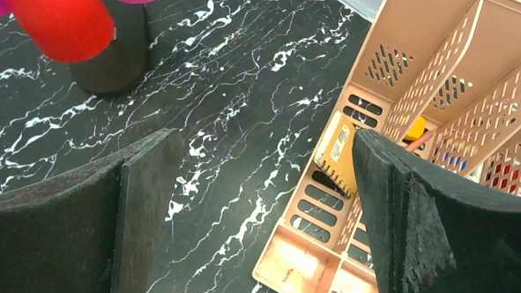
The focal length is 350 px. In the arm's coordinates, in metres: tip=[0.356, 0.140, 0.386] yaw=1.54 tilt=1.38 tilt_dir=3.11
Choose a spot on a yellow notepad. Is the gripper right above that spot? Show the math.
Yellow notepad: pixel (333, 154)
Going straight down, the gripper lands at: (261, 237)
Error right in the image ~ 0.091 m
Error up in the image ~ 0.092 m
Image right, in the arm's axes = (cos(yaw), sin(yaw)) = (cos(1.54), sin(1.54)) = (0.031, 1.000)
Image up, in the arm's axes = (-sin(yaw), cos(yaw)) = (-1.000, 0.031)
Move = error right * image right + error up * image up = 0.091 * (0.031, 1.000) + 0.092 * (-1.000, 0.031) = (-0.089, 0.094) m
New position = tip + move = (0.356, 0.140) + (-0.089, 0.094) = (0.267, 0.234) m
Length of the move = sqrt((-0.089)**2 + 0.094**2) = 0.129 m
Lined up (within 0.02 m)? 0.129 >= 0.02, so no
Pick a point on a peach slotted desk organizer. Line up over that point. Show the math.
Peach slotted desk organizer: pixel (457, 53)
Going straight down, the gripper lands at: (261, 237)
Error right in the image ~ 0.175 m
Error up in the image ~ 0.126 m
Image right, in the arm's axes = (cos(yaw), sin(yaw)) = (cos(1.54), sin(1.54)) = (0.031, 1.000)
Image up, in the arm's axes = (-sin(yaw), cos(yaw)) = (-1.000, 0.031)
Move = error right * image right + error up * image up = 0.175 * (0.031, 1.000) + 0.126 * (-1.000, 0.031) = (-0.121, 0.179) m
New position = tip + move = (0.356, 0.140) + (-0.121, 0.179) = (0.235, 0.319) m
Length of the move = sqrt((-0.121)**2 + 0.179**2) = 0.216 m
Lined up before the move (within 0.02 m)? 0.216 >= 0.02, so no
